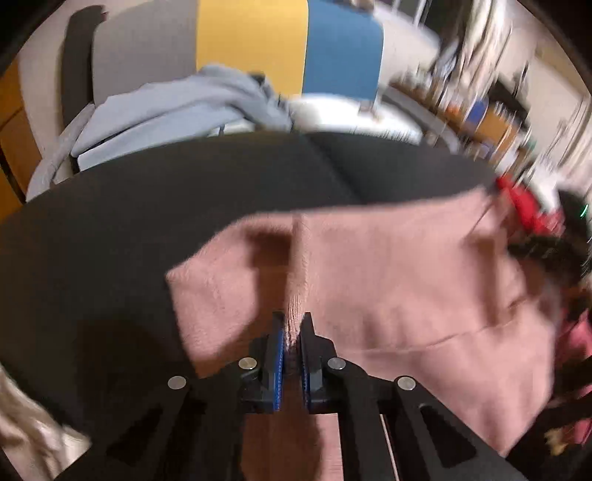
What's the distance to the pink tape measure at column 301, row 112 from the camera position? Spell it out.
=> not in this picture
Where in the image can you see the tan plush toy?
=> not in view
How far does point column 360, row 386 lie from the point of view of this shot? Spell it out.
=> sixty-three millimetres
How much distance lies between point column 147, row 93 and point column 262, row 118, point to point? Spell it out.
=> three hundred fifty-nine millimetres
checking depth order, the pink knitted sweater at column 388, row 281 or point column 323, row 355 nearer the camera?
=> point column 323, row 355
